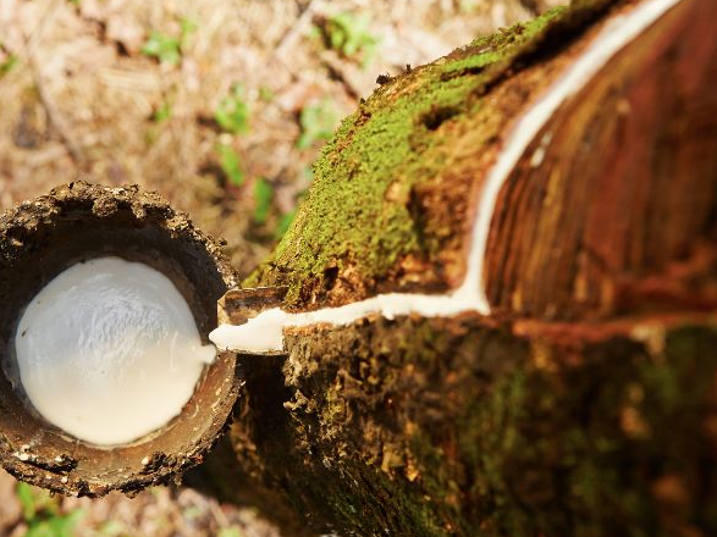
Q1. The white latex at column 109, row 352: how wide?
[1] 150 millimeters
[2] 267 millimeters
[3] 85 millimeters
[4] 474 millimeters
A1. 3

